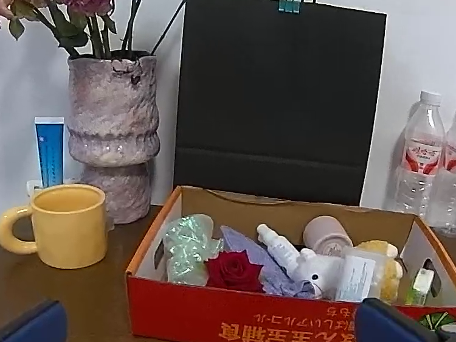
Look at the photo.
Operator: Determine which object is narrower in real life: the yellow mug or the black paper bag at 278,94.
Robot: yellow mug
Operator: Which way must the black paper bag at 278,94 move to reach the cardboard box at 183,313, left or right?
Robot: left
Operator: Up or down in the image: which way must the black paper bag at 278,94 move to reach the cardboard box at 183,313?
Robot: down
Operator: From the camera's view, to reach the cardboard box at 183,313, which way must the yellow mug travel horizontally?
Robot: right
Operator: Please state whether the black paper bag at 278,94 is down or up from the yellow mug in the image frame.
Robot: up
